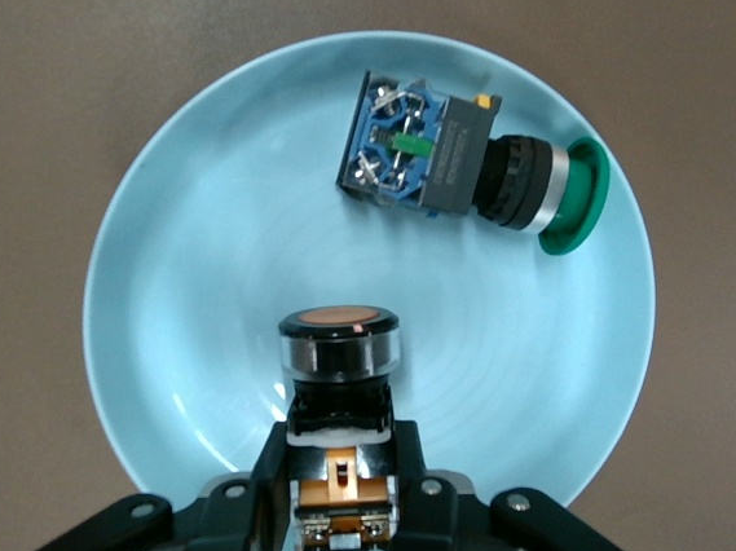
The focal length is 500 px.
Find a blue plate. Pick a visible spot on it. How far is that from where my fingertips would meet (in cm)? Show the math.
Where the fingertips would meet: pixel (346, 450), depth ≈ 16.4 cm
Blue plate: pixel (232, 232), depth ≈ 16.6 cm
Forward = object depth - fingertip depth = 16.6 - 16.4 = 0.2 cm
Right of the fingertips ≈ -3.8 cm
Down from the fingertips ≈ -7.2 cm
Total distance = √(forward² + right² + down²) = √(0.2² + (-3.8)² + (-7.2)²) = 8.1 cm
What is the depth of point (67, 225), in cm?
16.2
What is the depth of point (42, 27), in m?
0.152
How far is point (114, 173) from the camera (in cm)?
16.1
